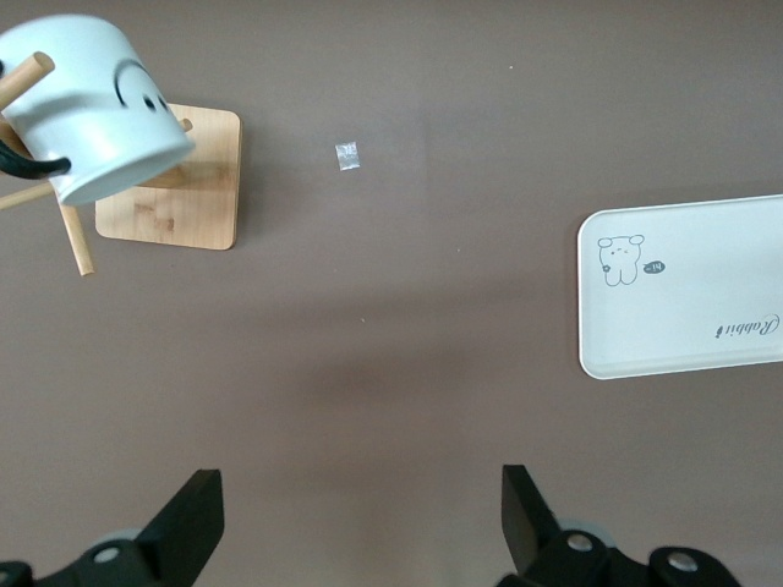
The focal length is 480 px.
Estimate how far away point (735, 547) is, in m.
0.68
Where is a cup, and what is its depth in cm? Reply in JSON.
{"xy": [96, 121], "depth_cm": 27.8}
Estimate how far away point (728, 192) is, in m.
0.59
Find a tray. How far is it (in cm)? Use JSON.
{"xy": [680, 280], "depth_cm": 60.8}
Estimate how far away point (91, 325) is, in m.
0.58
